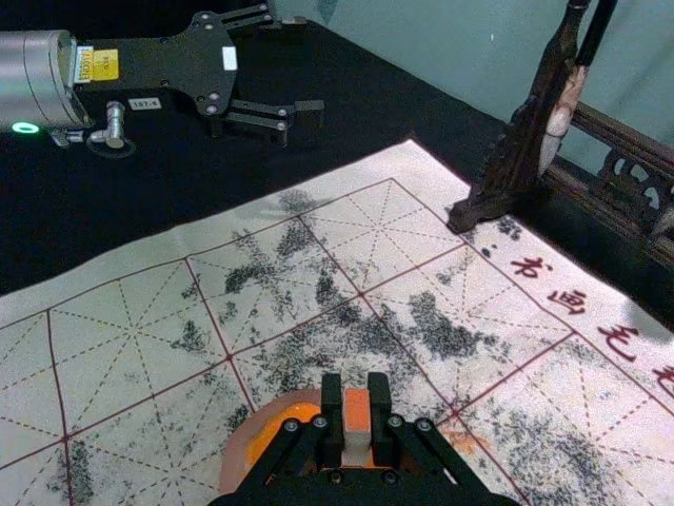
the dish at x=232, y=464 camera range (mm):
208
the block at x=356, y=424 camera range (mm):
146
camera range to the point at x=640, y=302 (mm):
276
